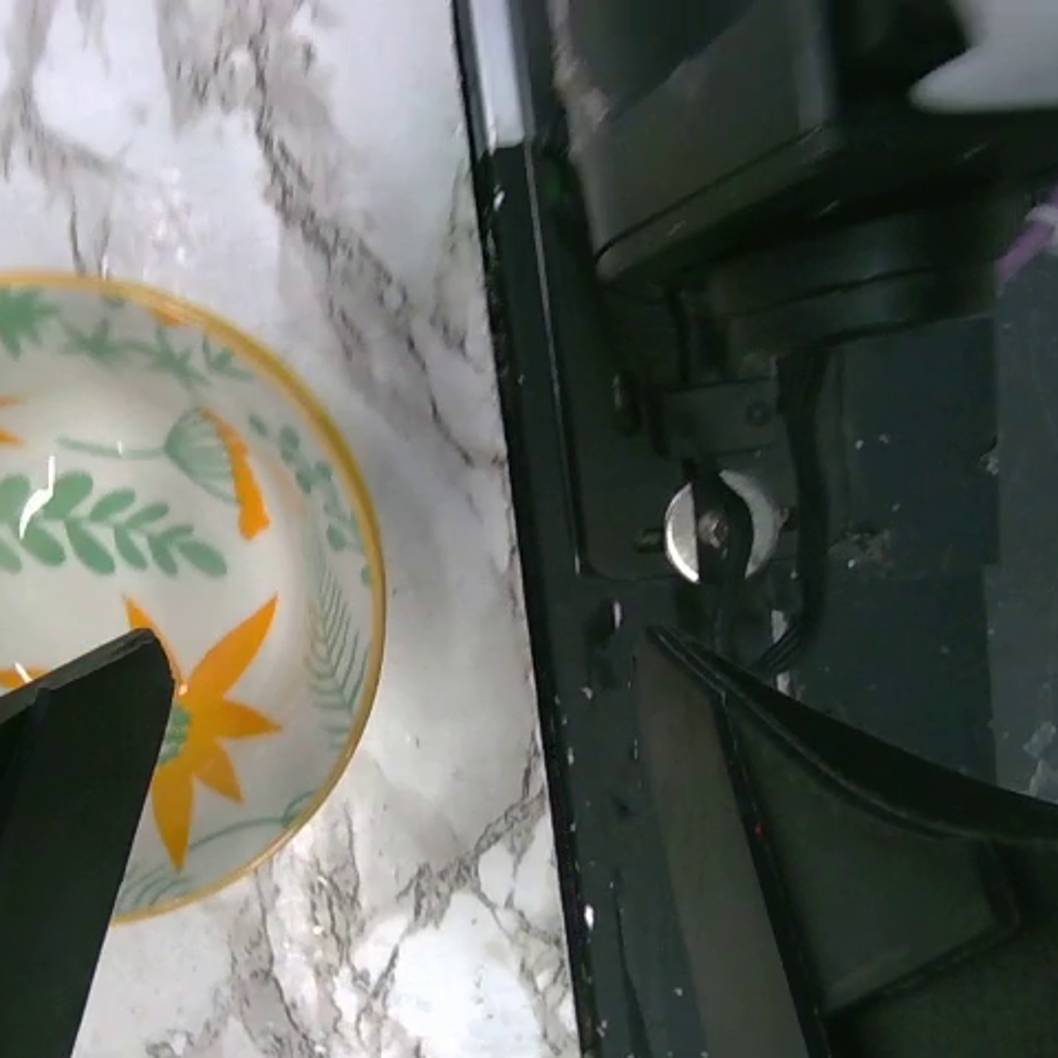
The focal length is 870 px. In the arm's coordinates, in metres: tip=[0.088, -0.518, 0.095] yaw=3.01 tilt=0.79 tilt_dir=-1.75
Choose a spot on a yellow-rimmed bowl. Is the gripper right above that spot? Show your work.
Yellow-rimmed bowl: pixel (16, 552)
Spot straight below the gripper: (396, 587)
Offset right in the picture ≈ -0.086 m
Offset up in the picture ≈ 0.012 m
Picture right, in the arm's axes = (cos(yaw), sin(yaw)) = (cos(3.01), sin(3.01)) = (-0.991, 0.131)
Picture up, in the arm's axes = (-sin(yaw), cos(yaw)) = (-0.131, -0.991)
Move = offset right * picture right + offset up * picture up = -0.086 * (-0.991, 0.131) + 0.012 * (-0.131, -0.991) = (0.084, -0.023) m
Goal = tip + move = (0.088, -0.518) + (0.084, -0.023) = (0.172, -0.541) m
Length of the move = sqrt(0.084^2 + (-0.023)^2) = 0.087 m
Lined up (within 0.02 m)? 0.087 >= 0.02, so no
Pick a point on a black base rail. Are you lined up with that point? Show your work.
Black base rail: pixel (721, 439)
Spot straight below the gripper: (396, 587)
Offset right in the picture ≈ 0.082 m
Offset up in the picture ≈ 0.037 m
Picture right, in the arm's axes = (cos(yaw), sin(yaw)) = (cos(3.01), sin(3.01)) = (-0.991, 0.131)
Picture up, in the arm's axes = (-sin(yaw), cos(yaw)) = (-0.131, -0.991)
Move = offset right * picture right + offset up * picture up = 0.082 * (-0.991, 0.131) + 0.037 * (-0.131, -0.991) = (-0.086, -0.026) m
Goal = tip + move = (0.088, -0.518) + (-0.086, -0.026) = (0.002, -0.544) m
Length of the move = sqrt((-0.086)^2 + (-0.026)^2) = 0.090 m
Lined up (within 0.02 m)? 0.090 >= 0.02, so no
